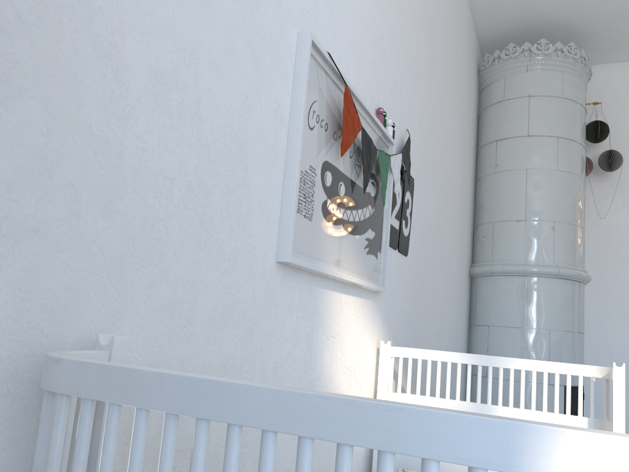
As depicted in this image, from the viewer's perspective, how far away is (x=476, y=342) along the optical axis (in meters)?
3.49

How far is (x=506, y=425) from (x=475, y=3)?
3.57 meters

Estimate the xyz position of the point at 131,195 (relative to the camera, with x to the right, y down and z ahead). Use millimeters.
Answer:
(-238, -59, 710)

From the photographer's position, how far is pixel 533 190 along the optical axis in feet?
11.2

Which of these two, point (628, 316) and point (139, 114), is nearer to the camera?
point (139, 114)

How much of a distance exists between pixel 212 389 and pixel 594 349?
388cm

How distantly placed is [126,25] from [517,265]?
3051 mm

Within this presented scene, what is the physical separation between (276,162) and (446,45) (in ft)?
6.56

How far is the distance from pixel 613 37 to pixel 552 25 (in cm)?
45

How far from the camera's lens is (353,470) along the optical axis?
1.54 m

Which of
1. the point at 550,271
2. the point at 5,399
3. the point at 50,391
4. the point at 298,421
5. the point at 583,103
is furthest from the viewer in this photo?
the point at 583,103

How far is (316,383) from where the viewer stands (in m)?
1.28

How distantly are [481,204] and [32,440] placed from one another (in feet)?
11.2

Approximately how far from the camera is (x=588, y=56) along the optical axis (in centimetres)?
362

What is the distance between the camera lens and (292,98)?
1.13m

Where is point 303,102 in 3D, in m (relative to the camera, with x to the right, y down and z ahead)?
(-0.02, -0.28, 1.12)

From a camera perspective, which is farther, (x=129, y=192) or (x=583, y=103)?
(x=583, y=103)

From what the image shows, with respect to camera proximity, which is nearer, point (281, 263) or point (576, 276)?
point (281, 263)

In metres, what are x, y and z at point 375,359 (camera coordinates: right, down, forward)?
(0.19, 0.38, 1.72)

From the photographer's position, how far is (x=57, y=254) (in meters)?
0.60

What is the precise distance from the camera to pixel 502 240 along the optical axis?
345cm

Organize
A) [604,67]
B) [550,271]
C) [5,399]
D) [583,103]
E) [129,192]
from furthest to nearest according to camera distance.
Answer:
1. [604,67]
2. [583,103]
3. [550,271]
4. [129,192]
5. [5,399]

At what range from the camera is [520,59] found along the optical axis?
3.56 meters
